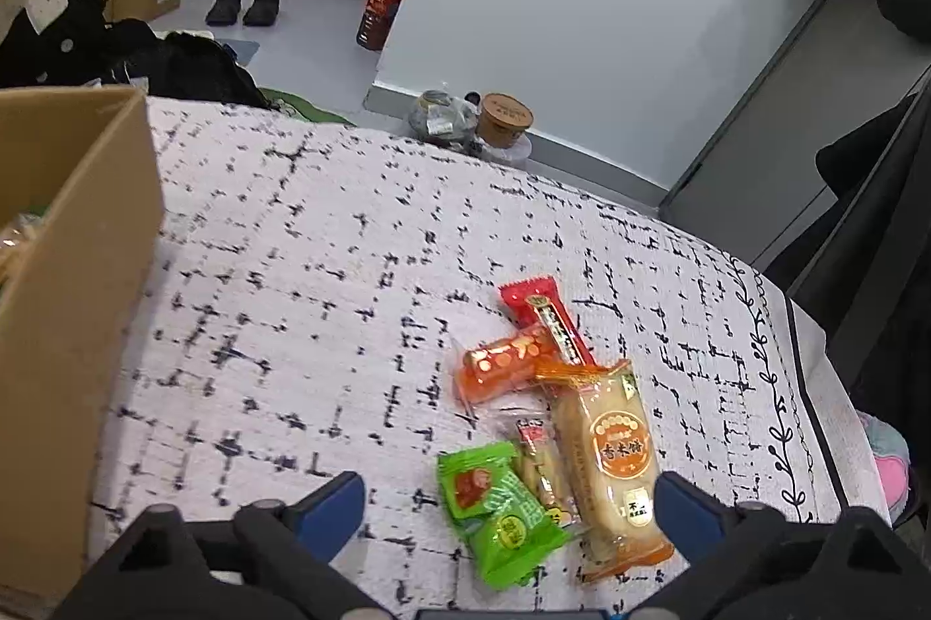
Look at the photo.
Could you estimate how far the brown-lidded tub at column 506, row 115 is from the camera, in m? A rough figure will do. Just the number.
1.09

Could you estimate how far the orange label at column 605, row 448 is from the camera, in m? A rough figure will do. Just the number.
0.21

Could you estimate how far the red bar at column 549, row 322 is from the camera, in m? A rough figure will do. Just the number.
0.26

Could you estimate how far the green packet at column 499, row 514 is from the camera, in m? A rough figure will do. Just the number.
0.19

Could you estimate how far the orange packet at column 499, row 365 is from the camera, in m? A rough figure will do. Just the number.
0.22

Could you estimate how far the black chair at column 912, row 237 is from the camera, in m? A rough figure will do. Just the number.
0.26

